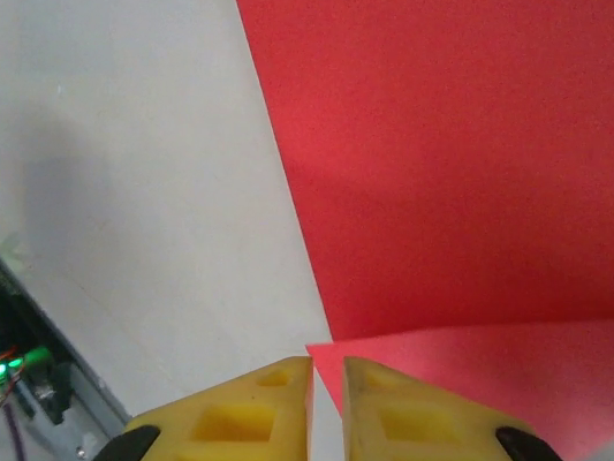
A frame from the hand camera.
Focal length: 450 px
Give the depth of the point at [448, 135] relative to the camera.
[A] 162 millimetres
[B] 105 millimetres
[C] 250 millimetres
[B] 105 millimetres

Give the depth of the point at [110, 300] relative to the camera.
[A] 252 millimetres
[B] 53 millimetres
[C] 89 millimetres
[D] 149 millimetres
[A] 252 millimetres

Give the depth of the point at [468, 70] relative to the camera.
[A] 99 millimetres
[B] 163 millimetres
[A] 99 millimetres

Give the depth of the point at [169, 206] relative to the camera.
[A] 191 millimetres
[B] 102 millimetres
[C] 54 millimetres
[A] 191 millimetres

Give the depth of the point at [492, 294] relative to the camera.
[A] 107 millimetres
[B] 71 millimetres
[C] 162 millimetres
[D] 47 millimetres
[A] 107 millimetres

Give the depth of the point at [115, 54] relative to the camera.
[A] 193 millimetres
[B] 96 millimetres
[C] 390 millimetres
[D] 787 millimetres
[A] 193 millimetres

